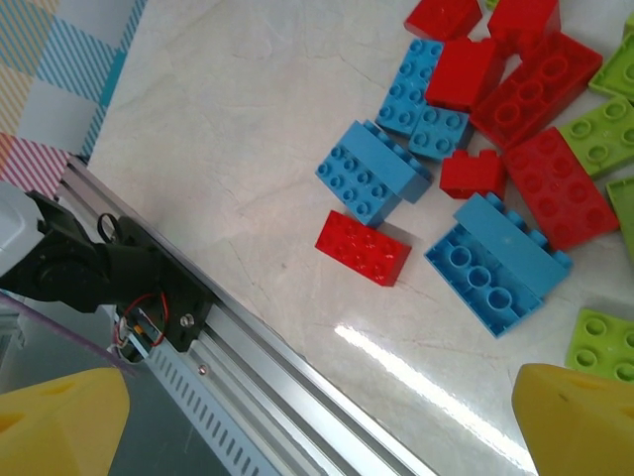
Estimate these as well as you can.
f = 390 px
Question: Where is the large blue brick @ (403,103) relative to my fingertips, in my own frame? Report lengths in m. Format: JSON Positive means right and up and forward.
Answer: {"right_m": 0.060, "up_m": 0.038, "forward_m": 0.214}

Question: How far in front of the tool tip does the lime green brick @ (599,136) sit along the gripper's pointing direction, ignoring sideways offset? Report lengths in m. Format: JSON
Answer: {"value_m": 0.137}

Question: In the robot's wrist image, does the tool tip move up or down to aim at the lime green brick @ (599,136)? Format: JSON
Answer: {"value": "up"}

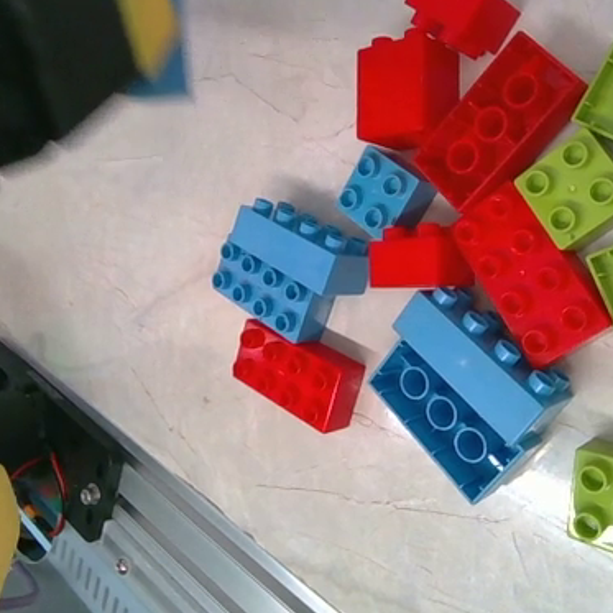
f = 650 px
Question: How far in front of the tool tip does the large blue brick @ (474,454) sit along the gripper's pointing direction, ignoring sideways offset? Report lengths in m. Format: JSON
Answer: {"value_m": 0.117}

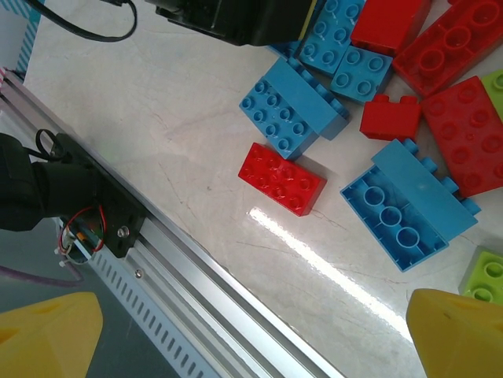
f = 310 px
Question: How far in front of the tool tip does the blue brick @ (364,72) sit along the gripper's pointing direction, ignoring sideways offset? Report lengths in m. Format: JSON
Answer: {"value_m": 0.151}

